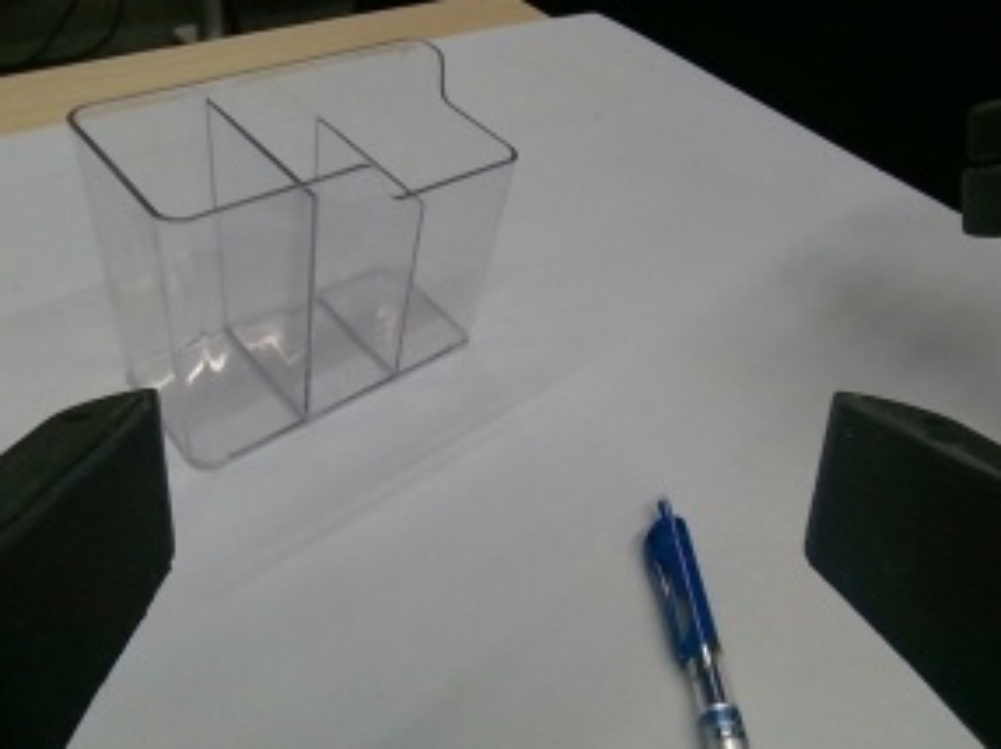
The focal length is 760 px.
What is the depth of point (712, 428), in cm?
30.8
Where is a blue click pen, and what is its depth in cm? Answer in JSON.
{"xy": [670, 551], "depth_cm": 25.3}
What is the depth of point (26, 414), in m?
0.26
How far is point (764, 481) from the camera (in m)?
0.29
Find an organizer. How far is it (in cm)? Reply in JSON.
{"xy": [264, 323], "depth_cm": 22.8}
